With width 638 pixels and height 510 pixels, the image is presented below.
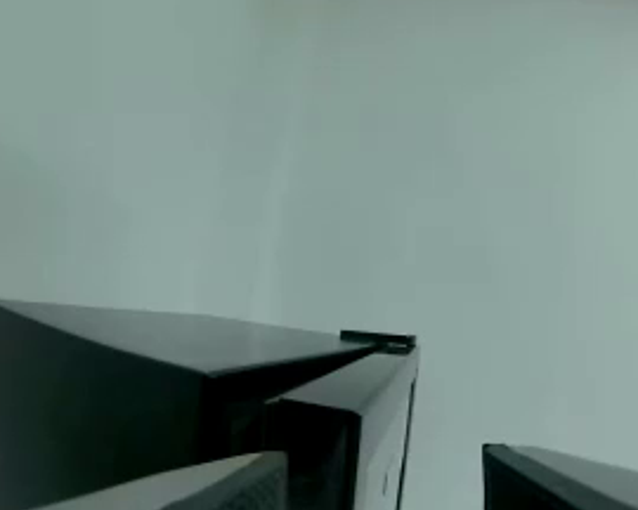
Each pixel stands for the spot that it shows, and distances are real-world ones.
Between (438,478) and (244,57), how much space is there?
3.865 feet

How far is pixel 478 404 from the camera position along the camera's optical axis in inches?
30.40

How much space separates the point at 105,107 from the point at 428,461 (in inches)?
38.31

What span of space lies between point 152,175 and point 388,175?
0.550 metres

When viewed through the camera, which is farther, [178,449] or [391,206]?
[391,206]

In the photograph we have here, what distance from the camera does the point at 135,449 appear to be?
0.176 meters

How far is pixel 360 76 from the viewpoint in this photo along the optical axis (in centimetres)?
94.7

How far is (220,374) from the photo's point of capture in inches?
6.56

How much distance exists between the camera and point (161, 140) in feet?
2.076

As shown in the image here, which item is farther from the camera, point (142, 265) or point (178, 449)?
point (142, 265)

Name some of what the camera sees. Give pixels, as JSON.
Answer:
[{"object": "glass-fronted door", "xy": [374, 461]}]

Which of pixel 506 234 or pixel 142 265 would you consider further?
pixel 506 234

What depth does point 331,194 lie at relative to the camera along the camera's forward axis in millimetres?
905

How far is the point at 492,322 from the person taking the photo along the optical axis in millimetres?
797

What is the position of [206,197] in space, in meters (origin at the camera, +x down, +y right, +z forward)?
(-0.131, -0.257, 0.810)

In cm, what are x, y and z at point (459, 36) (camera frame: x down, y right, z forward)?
(-67.1, 40.2, 92.7)

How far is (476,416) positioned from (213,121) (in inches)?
36.99

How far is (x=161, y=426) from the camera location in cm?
17.1
